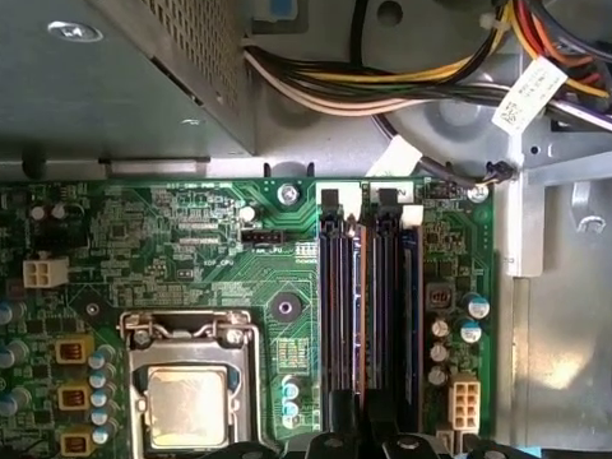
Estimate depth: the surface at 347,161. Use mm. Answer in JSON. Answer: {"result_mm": 200}
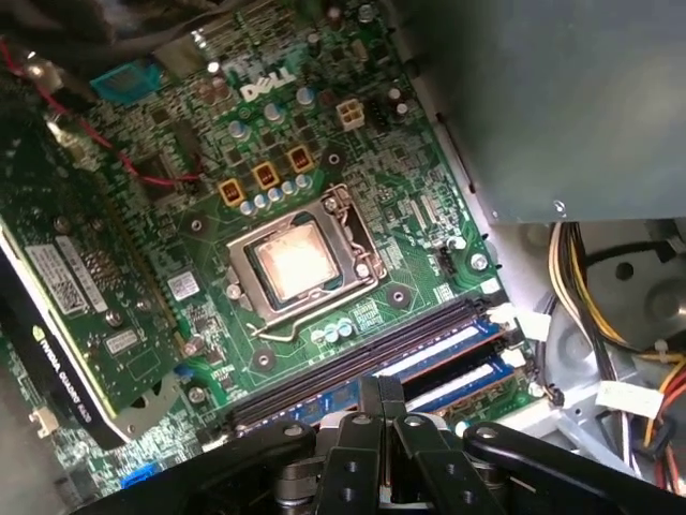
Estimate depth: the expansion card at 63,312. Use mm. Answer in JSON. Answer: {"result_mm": 142}
